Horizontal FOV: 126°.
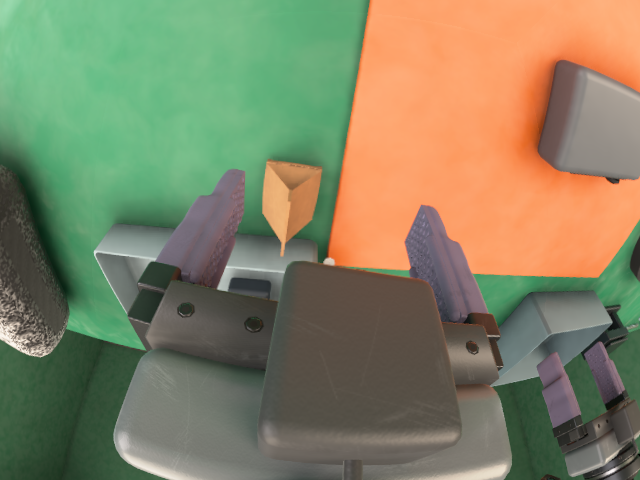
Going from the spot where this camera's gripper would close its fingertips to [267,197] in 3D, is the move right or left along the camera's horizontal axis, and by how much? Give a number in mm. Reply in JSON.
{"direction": "left", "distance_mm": 47}

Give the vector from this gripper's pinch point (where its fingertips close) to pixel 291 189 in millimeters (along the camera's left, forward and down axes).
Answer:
(26, 50, -19)

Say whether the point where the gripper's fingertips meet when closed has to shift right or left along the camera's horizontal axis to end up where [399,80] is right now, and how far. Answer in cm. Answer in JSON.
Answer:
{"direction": "right", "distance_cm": 4.8}

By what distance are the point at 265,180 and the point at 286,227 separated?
0.053 metres

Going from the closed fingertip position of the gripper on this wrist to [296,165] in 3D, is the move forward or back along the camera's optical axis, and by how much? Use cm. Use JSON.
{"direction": "forward", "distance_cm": 5.9}

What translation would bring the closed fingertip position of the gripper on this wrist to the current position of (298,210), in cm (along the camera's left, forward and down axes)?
(2.2, 5.7, -0.4)

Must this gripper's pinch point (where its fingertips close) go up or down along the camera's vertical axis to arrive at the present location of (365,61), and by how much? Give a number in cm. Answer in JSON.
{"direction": "up", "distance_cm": 9.9}

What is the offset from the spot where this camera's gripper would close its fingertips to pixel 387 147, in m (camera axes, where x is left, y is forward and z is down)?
(-0.044, 0.048, -0.051)

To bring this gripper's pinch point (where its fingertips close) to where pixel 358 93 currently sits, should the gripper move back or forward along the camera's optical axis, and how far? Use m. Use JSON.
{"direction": "forward", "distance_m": 0.022}

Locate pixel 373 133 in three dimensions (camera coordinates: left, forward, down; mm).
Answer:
(-39, 198, -77)

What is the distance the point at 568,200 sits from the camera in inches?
9.07

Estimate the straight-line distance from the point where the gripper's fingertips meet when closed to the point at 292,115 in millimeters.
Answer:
85

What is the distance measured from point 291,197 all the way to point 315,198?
4.4cm

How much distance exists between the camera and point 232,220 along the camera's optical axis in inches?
5.29

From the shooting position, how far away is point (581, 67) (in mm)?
119

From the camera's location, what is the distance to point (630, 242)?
281 mm

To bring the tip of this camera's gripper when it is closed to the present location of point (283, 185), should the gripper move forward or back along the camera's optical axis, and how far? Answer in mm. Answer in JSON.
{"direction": "forward", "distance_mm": 39}

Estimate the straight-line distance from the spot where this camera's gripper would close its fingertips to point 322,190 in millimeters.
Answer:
83

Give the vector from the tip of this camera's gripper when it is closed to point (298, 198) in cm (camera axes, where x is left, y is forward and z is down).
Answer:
(2.1, 4.7, -1.2)

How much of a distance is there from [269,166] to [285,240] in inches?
2.24
